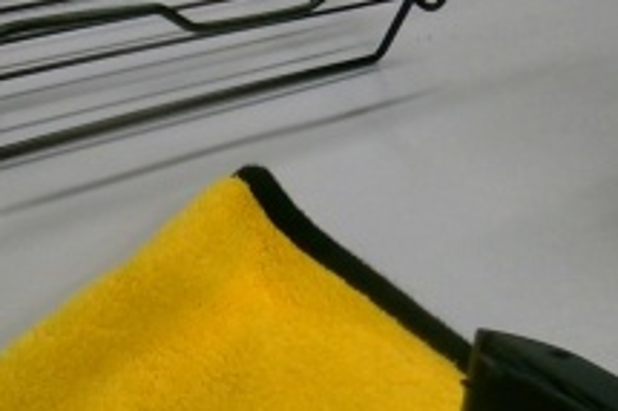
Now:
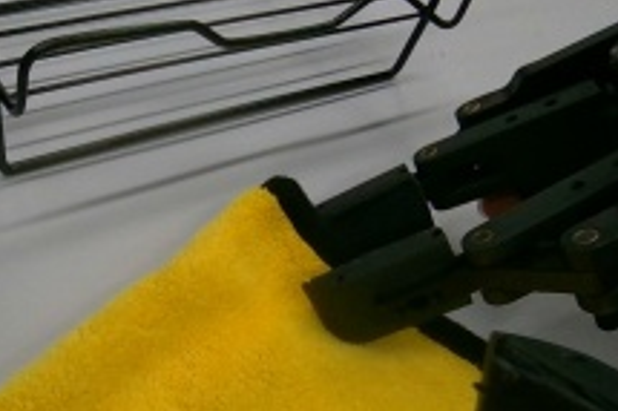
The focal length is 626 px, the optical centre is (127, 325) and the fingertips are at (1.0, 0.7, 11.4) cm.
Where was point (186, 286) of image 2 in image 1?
[150, 283]
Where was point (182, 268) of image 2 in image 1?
[146, 264]
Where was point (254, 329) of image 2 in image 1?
[221, 327]
